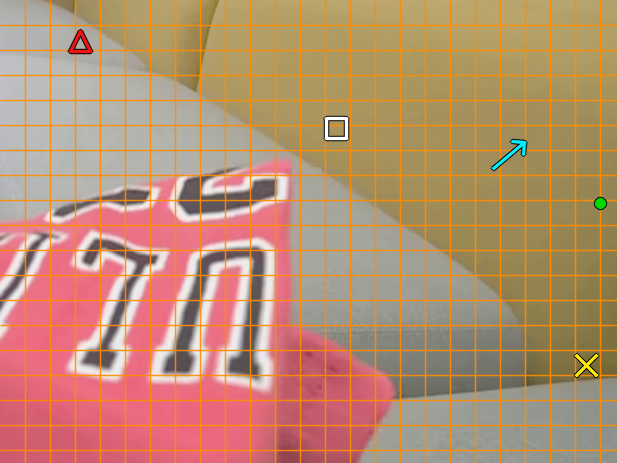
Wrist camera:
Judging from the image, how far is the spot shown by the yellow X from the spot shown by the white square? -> 0.521m.
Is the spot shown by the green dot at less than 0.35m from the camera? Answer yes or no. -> No.
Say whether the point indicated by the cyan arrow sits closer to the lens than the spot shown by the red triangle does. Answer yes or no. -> Yes.
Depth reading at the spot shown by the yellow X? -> 0.841m.
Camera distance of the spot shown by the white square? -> 1.181m.
